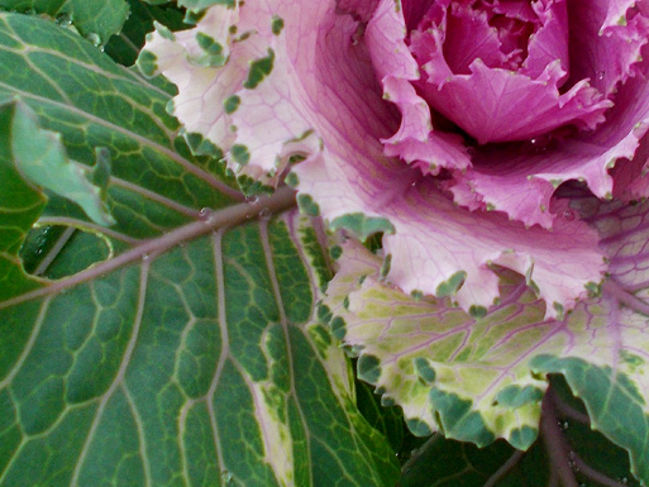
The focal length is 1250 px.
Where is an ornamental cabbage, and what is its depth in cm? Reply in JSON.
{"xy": [501, 15], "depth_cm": 31.4}
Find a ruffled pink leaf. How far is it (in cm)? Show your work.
Location: (352, 151)
Edge pixels: (160, 33), (569, 305)
Apparent size = √((569 − 160)² + (305 − 33)²) = 491 px
Actual size ≈ 10.6 cm
Distance from the camera = focal length × actual size / apparent size = 1250 × 10.6 / 491 = 27.0 cm
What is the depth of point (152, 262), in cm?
29.4
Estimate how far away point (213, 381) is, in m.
0.285
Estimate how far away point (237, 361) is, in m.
0.291
